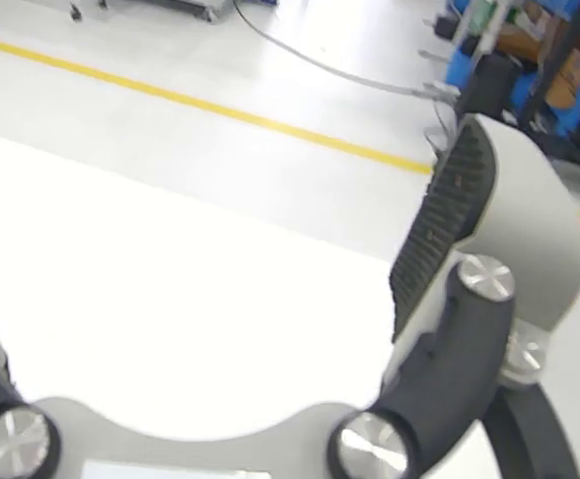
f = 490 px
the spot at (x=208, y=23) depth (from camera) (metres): 3.12
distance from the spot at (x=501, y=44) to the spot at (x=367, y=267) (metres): 2.81
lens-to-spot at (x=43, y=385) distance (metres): 0.34
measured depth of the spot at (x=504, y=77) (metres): 2.15
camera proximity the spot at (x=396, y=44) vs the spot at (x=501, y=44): spot at (x=501, y=44)
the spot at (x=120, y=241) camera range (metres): 0.46
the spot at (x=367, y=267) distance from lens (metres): 0.54
